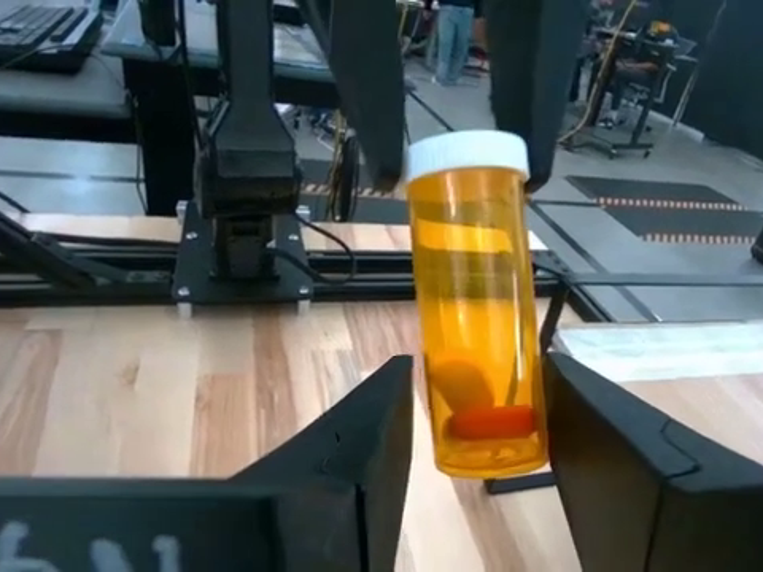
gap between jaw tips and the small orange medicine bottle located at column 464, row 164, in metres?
I estimate 0.044 metres.

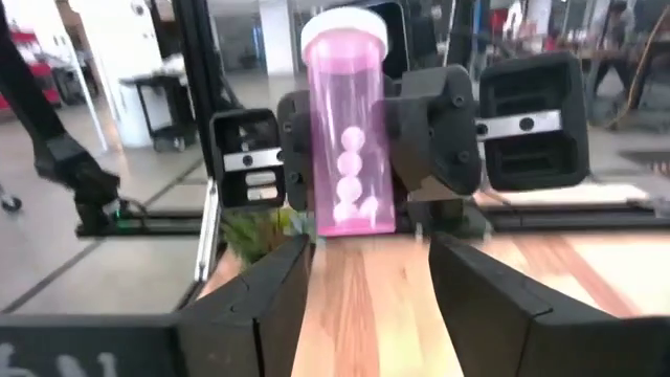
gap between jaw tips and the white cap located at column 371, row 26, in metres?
I estimate 0.077 metres.

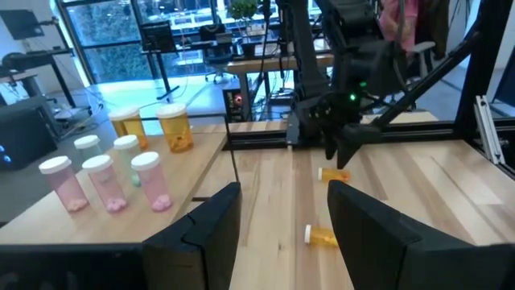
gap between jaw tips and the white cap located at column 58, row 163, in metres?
I estimate 0.275 metres.

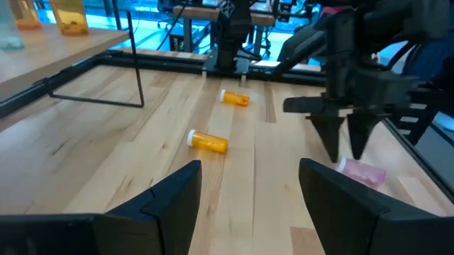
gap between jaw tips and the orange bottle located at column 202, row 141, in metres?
I estimate 0.262 metres.

